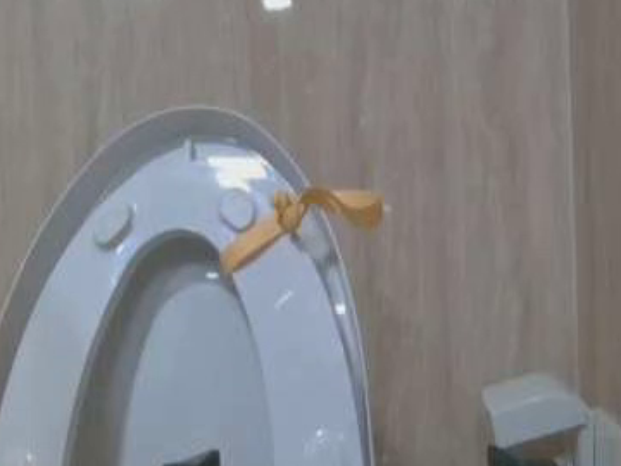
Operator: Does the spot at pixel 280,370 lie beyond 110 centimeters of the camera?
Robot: nope
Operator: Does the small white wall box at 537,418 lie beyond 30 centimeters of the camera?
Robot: yep
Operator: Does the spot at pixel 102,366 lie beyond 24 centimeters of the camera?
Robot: yep
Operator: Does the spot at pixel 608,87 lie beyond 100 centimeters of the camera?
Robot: nope
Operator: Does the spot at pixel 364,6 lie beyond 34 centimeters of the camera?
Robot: yep
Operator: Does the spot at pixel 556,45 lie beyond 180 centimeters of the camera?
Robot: nope
